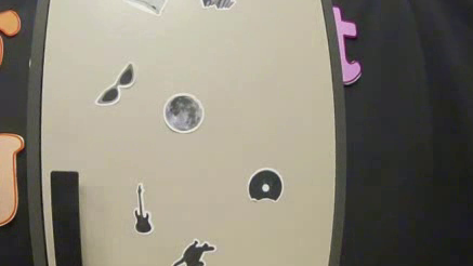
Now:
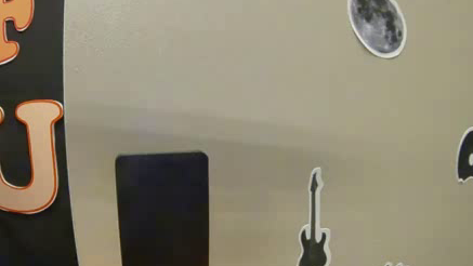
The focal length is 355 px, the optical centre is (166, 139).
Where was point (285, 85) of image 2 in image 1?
[134, 149]
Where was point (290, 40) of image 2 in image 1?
[138, 127]
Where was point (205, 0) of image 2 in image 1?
[98, 108]
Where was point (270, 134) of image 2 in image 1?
[125, 172]
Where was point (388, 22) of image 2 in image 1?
[199, 113]
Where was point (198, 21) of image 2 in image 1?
[94, 118]
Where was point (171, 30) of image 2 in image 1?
[81, 123]
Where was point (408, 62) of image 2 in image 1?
[210, 135]
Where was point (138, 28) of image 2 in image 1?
[66, 121]
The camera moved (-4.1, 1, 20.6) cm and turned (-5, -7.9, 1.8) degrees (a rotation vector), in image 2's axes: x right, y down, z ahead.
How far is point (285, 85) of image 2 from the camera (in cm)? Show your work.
Same point in image 1: (134, 149)
Lens distortion: too large to triangulate
Depth by eye ~ 16.8 cm
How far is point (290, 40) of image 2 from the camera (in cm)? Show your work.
Same point in image 1: (138, 127)
Lens distortion: too large to triangulate
Depth by eye ~ 16.6 cm
